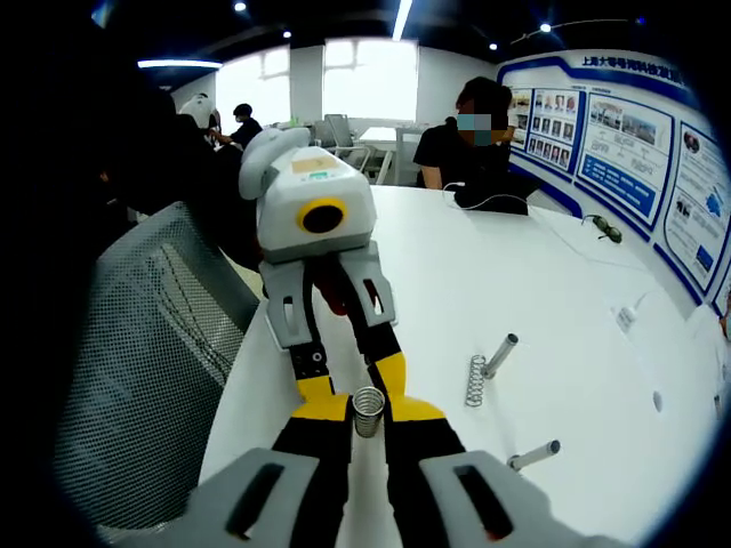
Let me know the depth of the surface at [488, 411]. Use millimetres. About 178 mm.
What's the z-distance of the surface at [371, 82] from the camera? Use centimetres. 317.4 cm, roughly.
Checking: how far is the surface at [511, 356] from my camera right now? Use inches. Close to 8.8 in.
